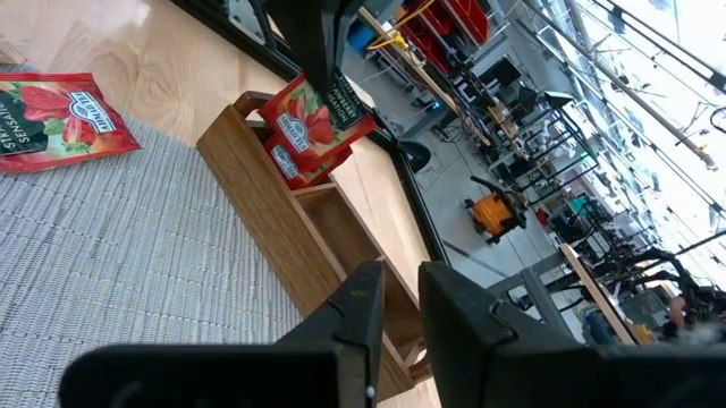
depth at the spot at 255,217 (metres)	0.28
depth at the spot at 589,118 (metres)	4.45
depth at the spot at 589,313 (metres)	2.99
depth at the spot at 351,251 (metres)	0.33
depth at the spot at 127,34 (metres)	0.30
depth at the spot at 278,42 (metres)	0.49
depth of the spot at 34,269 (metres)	0.17
